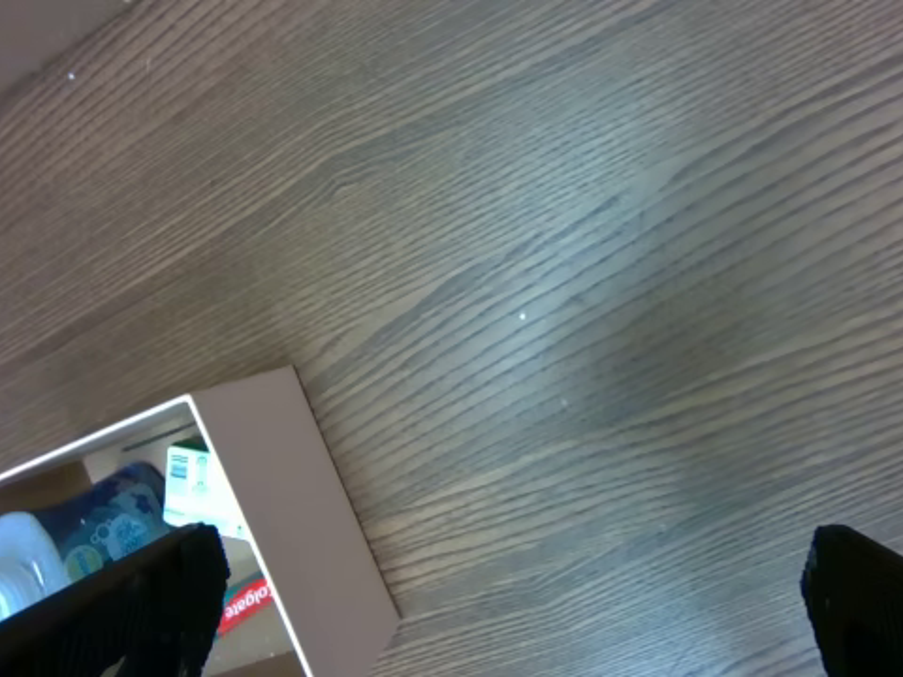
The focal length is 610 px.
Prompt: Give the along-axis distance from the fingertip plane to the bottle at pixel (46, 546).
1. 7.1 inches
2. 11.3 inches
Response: 1

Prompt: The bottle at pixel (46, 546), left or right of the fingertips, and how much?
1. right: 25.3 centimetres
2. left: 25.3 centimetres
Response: 2

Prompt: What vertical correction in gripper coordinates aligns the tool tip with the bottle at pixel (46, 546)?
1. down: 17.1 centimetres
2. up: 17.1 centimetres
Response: 1

